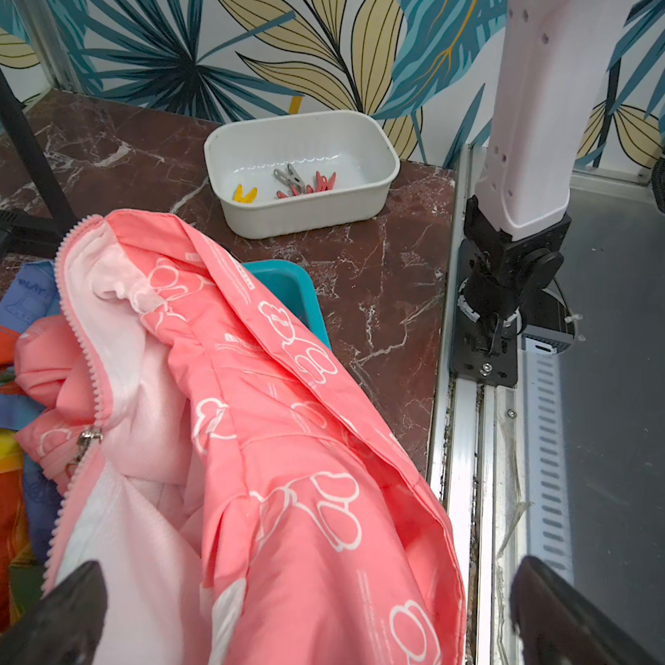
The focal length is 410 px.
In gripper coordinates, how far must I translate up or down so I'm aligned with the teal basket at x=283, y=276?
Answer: 3.3cm down
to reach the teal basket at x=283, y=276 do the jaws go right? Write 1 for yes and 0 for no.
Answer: 0
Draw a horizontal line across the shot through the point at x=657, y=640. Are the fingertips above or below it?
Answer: above
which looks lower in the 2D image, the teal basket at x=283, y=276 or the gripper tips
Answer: the gripper tips
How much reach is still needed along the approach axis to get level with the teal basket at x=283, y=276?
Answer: 30.5cm
